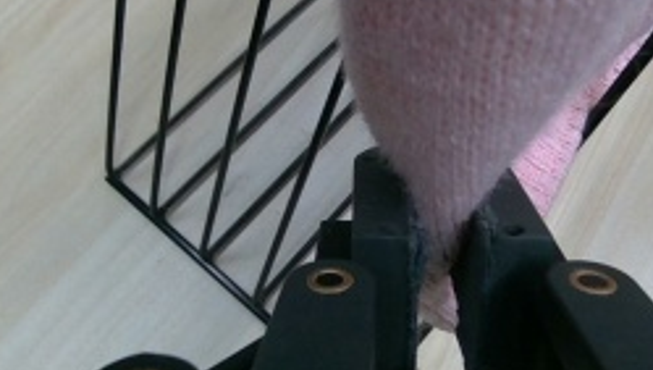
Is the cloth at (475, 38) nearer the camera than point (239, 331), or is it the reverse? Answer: the cloth at (475, 38)
